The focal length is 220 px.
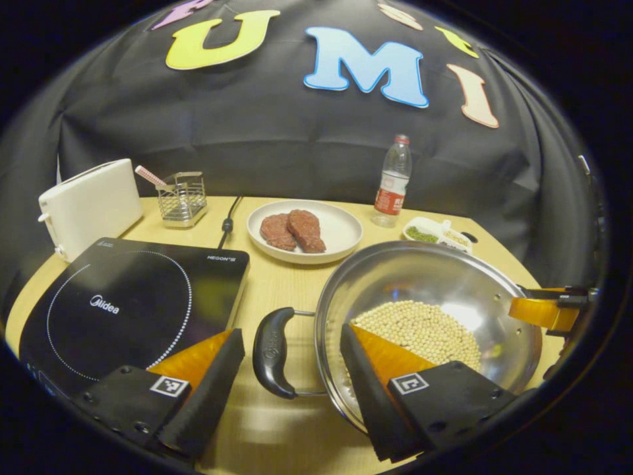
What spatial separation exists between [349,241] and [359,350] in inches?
11.16

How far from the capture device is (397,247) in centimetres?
24.7

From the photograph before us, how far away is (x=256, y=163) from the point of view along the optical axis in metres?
0.504

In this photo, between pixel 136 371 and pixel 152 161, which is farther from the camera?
pixel 152 161

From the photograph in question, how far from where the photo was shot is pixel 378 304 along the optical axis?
0.239 meters

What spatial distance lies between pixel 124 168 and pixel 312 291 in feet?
1.533

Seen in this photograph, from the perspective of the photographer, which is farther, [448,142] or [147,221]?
[448,142]

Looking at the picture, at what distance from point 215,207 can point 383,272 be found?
0.421 metres

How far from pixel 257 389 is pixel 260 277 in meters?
0.175

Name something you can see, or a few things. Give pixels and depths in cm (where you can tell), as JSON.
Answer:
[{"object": "plate", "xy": [343, 227], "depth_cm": 42.5}, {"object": "black induction cooktop", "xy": [129, 310], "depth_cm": 12.6}, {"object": "white toaster", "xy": [90, 204]}, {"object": "steel pot", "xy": [413, 277], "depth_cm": 25.8}, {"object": "wire basket", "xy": [183, 198]}, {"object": "water bottle", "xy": [393, 181]}]

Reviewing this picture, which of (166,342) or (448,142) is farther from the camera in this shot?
(448,142)

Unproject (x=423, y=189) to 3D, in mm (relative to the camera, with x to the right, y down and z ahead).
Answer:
(336, -166, 579)

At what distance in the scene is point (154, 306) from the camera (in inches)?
5.57

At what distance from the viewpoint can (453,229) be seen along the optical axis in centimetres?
50.9

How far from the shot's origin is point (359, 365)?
0.311 feet

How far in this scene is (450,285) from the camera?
0.250m

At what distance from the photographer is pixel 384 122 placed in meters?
0.480

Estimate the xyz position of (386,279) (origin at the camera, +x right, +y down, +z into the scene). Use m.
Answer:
(0.087, 0.058, 0.246)
